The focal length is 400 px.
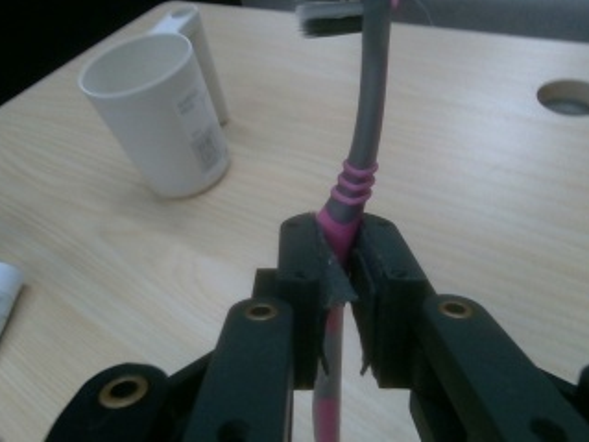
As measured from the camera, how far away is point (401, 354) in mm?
76

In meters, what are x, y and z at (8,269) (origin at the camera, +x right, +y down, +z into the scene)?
(-0.190, 0.032, 0.266)

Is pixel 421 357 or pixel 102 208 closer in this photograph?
pixel 421 357

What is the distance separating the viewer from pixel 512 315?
0.209 metres

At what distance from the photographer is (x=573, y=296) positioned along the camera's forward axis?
210 millimetres

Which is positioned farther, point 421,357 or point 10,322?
point 10,322

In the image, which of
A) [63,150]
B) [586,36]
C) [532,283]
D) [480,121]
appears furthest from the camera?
[586,36]

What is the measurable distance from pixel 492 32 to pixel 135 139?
5.605ft

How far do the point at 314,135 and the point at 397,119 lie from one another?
0.227 feet

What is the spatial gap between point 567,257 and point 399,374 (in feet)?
0.653

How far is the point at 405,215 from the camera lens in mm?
264

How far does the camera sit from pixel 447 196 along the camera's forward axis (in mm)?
267

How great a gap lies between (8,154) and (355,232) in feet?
1.412

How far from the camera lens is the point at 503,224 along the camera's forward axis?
0.806 feet

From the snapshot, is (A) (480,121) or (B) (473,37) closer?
(A) (480,121)

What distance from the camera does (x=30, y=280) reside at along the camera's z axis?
0.285m

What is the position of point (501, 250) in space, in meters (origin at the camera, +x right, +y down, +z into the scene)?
(0.122, 0.017, 0.235)

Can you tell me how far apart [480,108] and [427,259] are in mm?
156

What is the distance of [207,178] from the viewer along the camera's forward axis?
302 millimetres

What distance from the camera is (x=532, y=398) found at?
0.162 ft

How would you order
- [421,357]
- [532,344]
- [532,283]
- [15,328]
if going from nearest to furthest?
1. [421,357]
2. [532,344]
3. [532,283]
4. [15,328]

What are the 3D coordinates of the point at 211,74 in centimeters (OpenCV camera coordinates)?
(-6.5, -11.4, 31.3)

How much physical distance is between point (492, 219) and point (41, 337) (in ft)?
0.960
